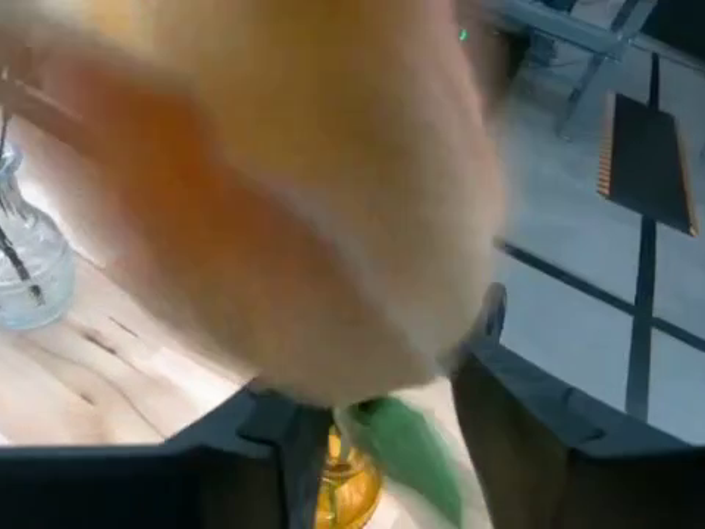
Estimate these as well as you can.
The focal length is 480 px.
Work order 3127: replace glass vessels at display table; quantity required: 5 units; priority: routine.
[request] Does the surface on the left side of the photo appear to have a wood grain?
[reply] Yes, it does.
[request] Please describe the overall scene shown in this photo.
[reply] A large, blurry peach and orange object fills the upper middle of the view, above the dark jaws of a gripper. Below it are something green and an amber glass-like object, while a clear glass vessel stands on a light wooden surface at the left. At the right, a pale floor is crossed by dark lines, with a dark mat or panel lying on it and part of a metal frame above.
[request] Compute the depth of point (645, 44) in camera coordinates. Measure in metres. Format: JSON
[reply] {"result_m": 4.32}
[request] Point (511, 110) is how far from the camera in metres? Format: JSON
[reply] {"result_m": 2.93}
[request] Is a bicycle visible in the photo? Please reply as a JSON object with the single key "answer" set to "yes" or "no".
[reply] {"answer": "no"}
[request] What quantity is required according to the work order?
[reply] 5 units
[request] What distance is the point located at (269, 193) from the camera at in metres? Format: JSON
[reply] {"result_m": 0.06}
